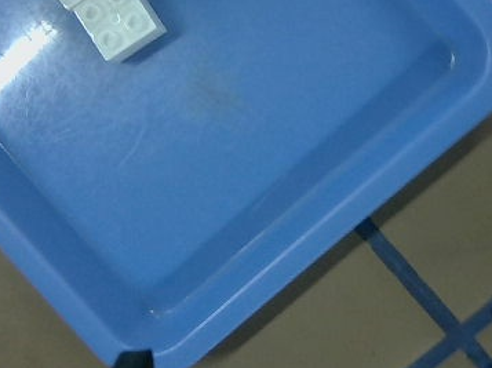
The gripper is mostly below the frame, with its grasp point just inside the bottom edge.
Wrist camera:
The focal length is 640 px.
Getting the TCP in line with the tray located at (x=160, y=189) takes 0.088 m to the left and 0.005 m up.
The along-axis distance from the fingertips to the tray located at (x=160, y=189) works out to 0.190 m.
